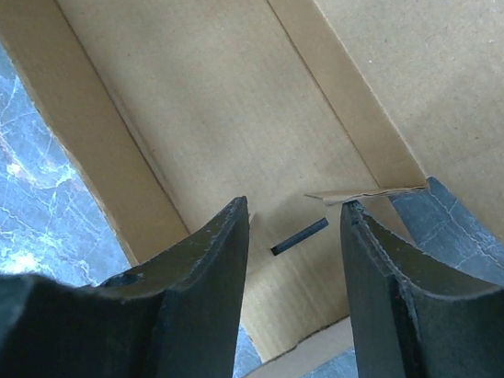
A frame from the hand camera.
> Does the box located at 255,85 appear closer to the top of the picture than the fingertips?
Yes.
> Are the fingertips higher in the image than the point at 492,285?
Yes.
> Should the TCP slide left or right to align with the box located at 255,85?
Left.
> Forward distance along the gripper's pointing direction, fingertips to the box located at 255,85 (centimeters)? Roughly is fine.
About 6 cm.
